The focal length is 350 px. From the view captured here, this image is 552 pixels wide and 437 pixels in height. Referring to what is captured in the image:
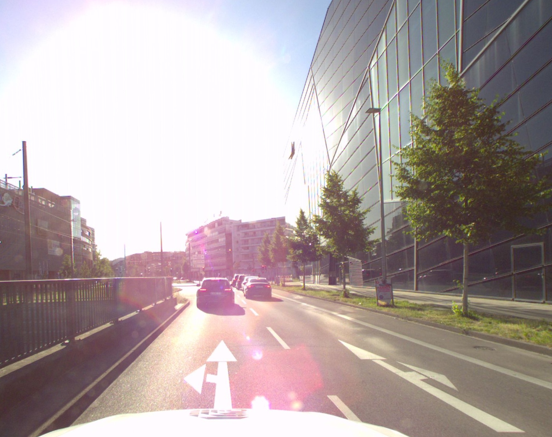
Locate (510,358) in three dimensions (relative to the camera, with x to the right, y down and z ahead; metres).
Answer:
(4.19, 2.56, 7.00)

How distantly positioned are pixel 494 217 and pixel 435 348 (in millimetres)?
4944

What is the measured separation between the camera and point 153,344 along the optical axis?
7.23 meters

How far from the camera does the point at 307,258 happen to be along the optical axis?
31.5 metres

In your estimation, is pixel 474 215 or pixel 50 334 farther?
pixel 474 215

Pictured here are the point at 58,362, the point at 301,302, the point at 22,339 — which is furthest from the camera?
the point at 301,302

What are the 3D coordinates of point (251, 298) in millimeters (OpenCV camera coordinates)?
(-1756, 5313, 23341)

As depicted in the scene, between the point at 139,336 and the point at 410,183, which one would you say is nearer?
the point at 139,336

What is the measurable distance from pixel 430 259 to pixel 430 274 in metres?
0.83

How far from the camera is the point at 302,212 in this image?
1253 inches

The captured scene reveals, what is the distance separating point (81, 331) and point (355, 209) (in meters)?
18.3

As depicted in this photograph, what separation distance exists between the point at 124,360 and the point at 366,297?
17.0m

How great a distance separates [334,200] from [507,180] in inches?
465

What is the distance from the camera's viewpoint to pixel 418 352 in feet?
23.9

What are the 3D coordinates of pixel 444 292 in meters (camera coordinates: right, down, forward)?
(8.60, 3.96, 20.01)

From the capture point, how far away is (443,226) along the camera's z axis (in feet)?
39.9

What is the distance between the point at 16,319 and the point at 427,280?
21444 millimetres

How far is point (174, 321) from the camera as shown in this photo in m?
11.0

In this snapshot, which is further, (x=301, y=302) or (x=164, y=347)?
(x=301, y=302)

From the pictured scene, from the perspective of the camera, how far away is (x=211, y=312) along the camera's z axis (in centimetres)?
1413

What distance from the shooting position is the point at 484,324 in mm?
10297

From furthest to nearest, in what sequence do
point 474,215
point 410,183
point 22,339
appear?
point 410,183 > point 474,215 > point 22,339

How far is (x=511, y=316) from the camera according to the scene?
1165 cm
